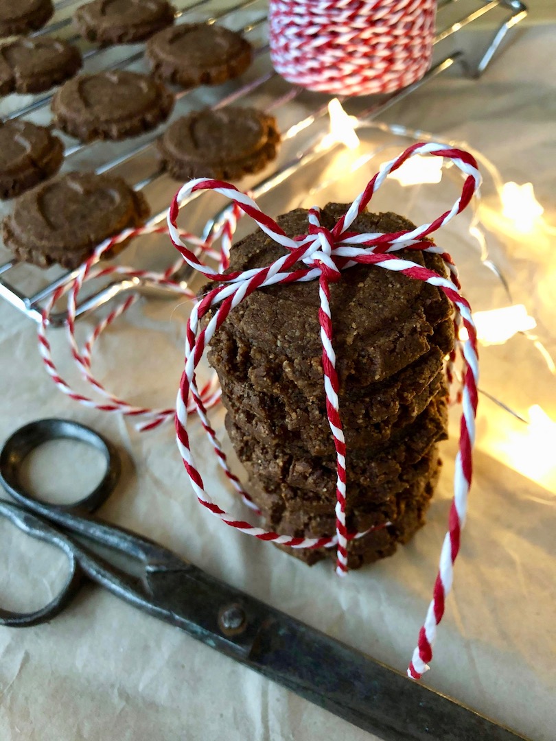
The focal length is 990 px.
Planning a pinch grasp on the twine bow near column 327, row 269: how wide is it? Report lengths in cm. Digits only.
7.4
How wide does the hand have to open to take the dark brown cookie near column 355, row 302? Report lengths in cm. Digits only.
5.4
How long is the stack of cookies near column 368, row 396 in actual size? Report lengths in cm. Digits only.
9.5
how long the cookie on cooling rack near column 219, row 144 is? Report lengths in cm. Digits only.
5.2
